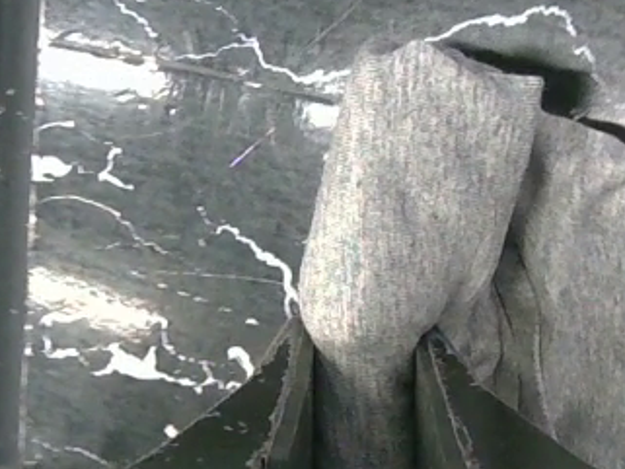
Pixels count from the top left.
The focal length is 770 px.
Prompt: Can you tell how far the underwear at (624, 324) is from the camera? No need to be exact.
Response: ~13 cm

Prompt: How far is point (296, 205) to the underwear at (624, 324)? No need to be exact.
Response: ~8 cm

Prompt: Less than 30 cm from the camera: is that where point (328, 300) is?
Response: yes

Prompt: Find the distance between point (513, 333) and the camera. No need to be exact.
Response: ~15 cm

